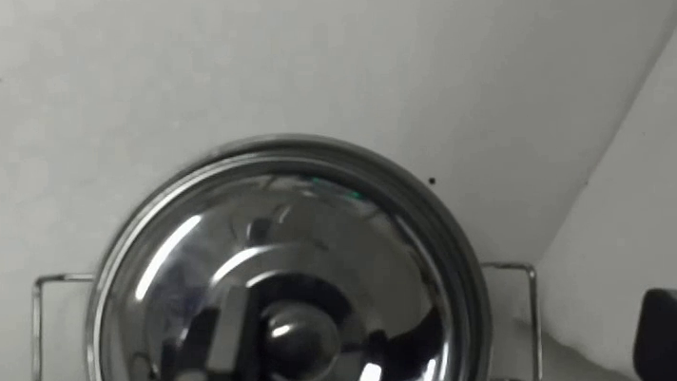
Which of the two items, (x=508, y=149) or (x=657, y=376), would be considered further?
(x=508, y=149)

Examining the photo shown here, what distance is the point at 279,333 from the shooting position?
17.5 cm

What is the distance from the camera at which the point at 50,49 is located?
0.204 m

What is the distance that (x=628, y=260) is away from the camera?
183 mm

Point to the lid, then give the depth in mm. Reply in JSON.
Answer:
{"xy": [361, 268], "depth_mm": 181}

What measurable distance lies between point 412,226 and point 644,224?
0.061m

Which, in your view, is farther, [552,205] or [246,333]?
[552,205]

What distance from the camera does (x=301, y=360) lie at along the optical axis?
17.6 cm

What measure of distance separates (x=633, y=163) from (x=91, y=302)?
154 mm

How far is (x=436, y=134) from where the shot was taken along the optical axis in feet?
0.716

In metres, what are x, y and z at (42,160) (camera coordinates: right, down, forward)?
(-0.086, -0.009, 0.201)

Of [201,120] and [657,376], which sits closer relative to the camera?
[657,376]

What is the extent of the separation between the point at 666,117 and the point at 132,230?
0.493ft

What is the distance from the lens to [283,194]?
18.3 centimetres

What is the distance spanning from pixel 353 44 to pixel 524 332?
104 mm

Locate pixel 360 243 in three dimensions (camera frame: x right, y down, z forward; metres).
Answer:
(0.006, 0.014, 0.182)

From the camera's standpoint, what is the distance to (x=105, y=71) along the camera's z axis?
20.6 centimetres

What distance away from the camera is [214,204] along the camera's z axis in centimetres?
18.2

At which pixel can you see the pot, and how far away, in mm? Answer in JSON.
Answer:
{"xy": [479, 315], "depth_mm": 183}
